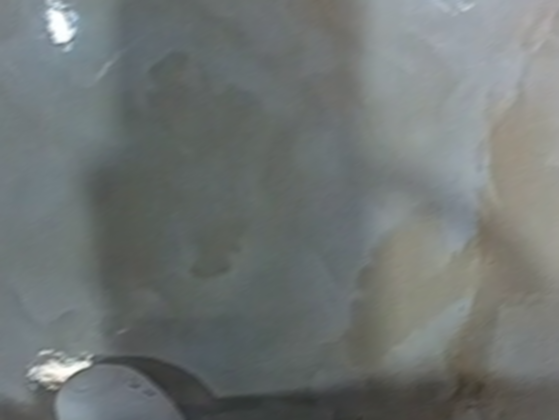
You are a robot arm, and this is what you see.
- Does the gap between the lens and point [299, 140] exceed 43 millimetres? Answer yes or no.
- yes
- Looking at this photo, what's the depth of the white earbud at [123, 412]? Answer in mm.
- Looks like 102 millimetres.
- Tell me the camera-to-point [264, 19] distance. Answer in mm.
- It's 80 millimetres away.
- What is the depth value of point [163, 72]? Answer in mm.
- Roughly 85 millimetres.
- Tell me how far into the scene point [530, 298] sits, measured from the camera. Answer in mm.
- It's about 89 millimetres away.
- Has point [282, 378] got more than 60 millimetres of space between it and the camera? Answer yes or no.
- yes
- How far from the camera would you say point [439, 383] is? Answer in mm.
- Roughly 95 millimetres from the viewpoint.
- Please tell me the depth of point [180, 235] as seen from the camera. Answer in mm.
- Somewhere near 92 millimetres.
